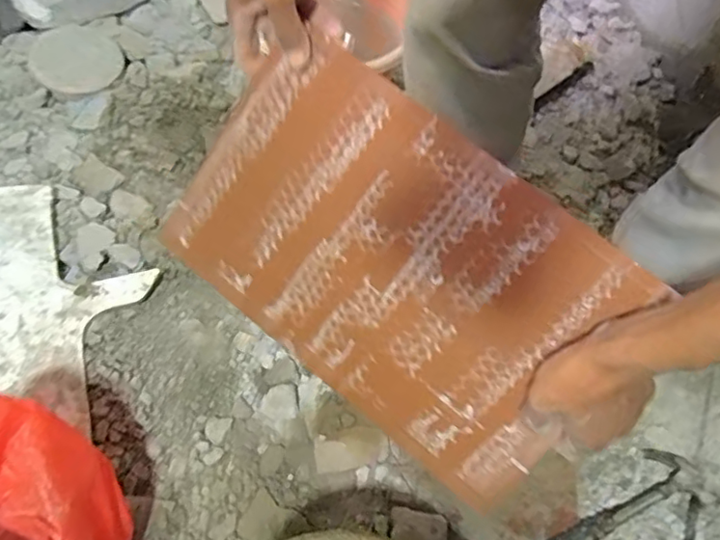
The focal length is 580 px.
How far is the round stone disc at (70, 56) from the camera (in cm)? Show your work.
Edges: (27, 61), (125, 61)
True size ≈ 17.2 cm
Apparent size = 125 - 27 = 98 px
Distance from the camera = focal length × true size / apparent size = 580 × 17.2 / 98 = 101.8 cm
